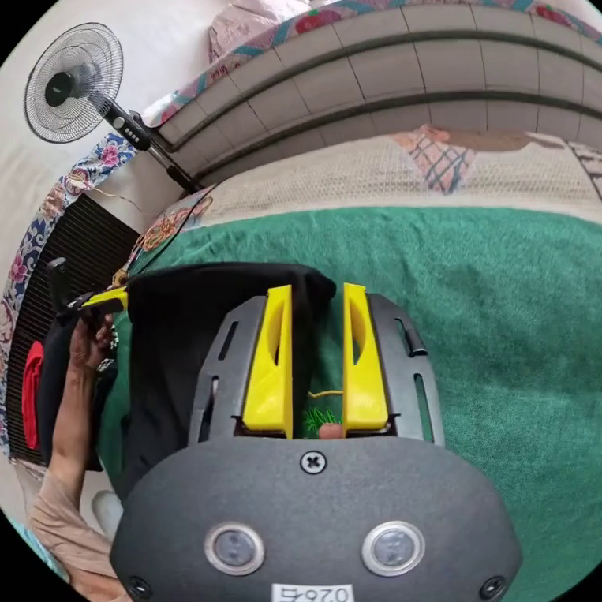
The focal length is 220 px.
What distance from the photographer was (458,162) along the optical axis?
0.288 meters

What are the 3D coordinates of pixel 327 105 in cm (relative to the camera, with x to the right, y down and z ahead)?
(9.4, -86.9, 75.8)

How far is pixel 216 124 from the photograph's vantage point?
0.974m

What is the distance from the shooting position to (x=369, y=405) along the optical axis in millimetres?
63

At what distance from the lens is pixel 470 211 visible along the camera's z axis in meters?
0.230

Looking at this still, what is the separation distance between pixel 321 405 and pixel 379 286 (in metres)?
0.160

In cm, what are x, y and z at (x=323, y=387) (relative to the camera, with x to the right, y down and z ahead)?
(2.5, 10.4, 25.6)

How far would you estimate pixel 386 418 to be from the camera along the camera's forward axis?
5.9 centimetres

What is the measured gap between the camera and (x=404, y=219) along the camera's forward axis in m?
0.277

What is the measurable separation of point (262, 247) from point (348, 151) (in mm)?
317

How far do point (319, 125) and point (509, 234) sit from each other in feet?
3.414

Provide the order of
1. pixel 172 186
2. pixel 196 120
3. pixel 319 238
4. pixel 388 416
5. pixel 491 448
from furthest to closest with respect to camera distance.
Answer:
pixel 172 186 > pixel 196 120 > pixel 319 238 > pixel 491 448 > pixel 388 416

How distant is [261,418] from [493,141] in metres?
0.562

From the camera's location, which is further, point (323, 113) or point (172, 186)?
point (172, 186)

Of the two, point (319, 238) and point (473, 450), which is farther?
point (319, 238)

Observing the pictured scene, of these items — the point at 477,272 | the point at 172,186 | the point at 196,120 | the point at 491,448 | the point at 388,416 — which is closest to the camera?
the point at 388,416

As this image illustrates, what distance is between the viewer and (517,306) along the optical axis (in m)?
0.164

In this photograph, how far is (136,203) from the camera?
112.3cm

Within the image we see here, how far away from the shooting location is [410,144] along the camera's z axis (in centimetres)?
36.3

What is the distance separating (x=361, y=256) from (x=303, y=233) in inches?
4.67

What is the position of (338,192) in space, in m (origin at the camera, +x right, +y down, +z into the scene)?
(0.071, -0.215, 0.403)

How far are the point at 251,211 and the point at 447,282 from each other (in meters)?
0.476

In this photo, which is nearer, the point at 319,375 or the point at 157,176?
the point at 319,375
